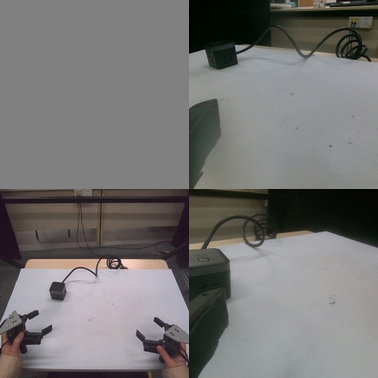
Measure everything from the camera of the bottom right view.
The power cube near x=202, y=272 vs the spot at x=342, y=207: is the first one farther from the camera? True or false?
false
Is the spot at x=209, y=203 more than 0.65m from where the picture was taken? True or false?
true
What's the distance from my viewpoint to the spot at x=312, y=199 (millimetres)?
about 1268mm
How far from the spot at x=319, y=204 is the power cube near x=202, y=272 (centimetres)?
about 119.7cm
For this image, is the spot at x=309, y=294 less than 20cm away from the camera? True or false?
false
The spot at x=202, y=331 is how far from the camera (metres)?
about 0.066m
